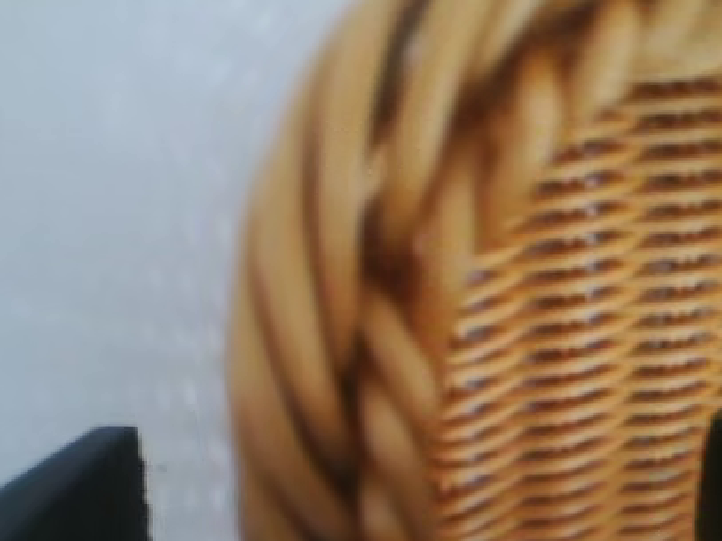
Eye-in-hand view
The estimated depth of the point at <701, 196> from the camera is 0.167 metres.
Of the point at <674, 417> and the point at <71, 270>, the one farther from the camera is the point at <674, 417>.
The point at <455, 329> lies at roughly 0.160 metres from the camera.
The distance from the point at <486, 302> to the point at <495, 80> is 0.039 metres.
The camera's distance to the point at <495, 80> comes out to 0.147 metres.
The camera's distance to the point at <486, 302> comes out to 0.161 metres.
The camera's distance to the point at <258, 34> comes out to 0.150 metres.
